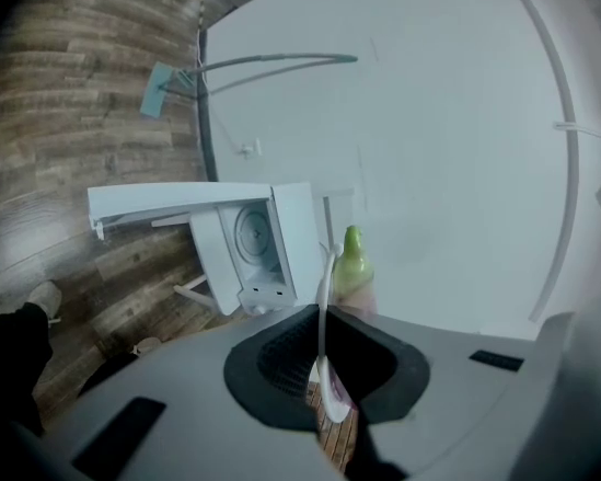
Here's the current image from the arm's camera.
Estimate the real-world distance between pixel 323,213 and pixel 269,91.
about 63.3 cm
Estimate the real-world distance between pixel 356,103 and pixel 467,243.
about 77.5 cm
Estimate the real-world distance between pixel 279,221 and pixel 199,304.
about 79.1 cm
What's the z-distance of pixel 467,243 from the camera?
about 52.3 cm
